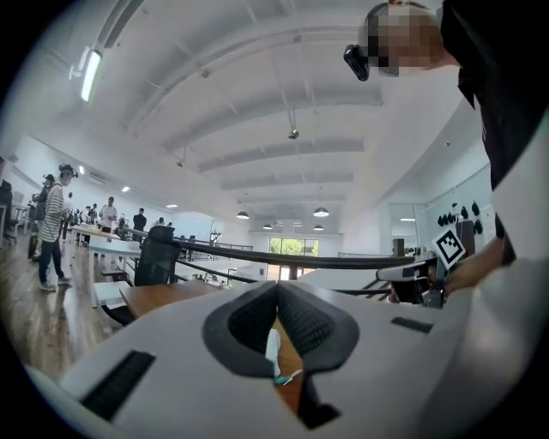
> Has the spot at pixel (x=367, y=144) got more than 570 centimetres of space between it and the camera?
nope
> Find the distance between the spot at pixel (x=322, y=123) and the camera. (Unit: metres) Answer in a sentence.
The spot at pixel (x=322, y=123) lies at roughly 2.375 metres from the camera.
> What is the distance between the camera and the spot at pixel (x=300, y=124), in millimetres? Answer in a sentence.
The z-distance from the camera to the spot at pixel (x=300, y=124) is 2501 millimetres.
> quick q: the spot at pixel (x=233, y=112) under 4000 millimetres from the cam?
yep
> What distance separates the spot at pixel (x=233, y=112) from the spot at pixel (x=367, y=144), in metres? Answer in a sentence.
A straight line from the spot at pixel (x=233, y=112) to the spot at pixel (x=367, y=144) would be 3.282 metres long.
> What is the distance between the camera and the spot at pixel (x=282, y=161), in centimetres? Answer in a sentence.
Measured from the camera, the spot at pixel (x=282, y=161) is 376.5 centimetres away.
